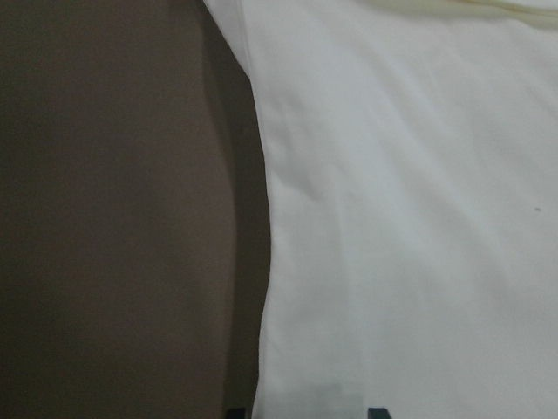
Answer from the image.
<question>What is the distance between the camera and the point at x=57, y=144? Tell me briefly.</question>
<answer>I'd say 17.1 cm.</answer>
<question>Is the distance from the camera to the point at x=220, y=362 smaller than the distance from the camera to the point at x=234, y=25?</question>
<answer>yes</answer>
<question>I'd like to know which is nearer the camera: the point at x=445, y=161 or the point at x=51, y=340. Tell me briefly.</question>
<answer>The point at x=51, y=340, I think.</answer>
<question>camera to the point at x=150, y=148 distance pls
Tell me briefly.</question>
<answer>17.9 cm from the camera.</answer>
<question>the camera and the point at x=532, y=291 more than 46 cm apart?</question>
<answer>no</answer>
